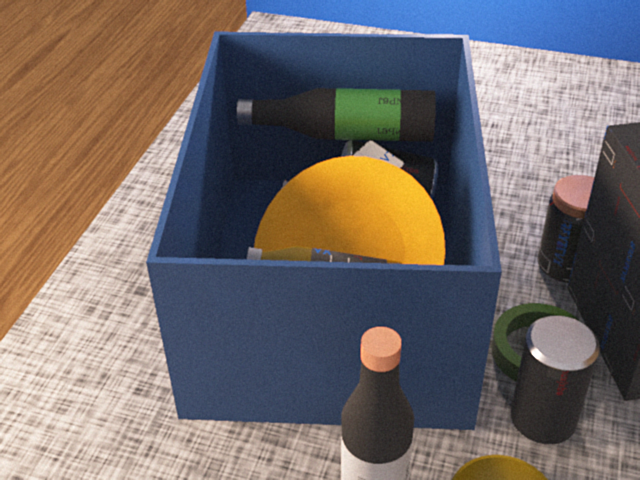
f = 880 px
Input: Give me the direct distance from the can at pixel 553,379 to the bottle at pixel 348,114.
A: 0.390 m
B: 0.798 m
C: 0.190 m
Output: A
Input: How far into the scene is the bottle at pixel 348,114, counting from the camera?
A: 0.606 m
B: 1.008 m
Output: B
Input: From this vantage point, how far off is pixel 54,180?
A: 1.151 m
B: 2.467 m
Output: B
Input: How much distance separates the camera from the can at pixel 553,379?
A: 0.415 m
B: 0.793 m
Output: B
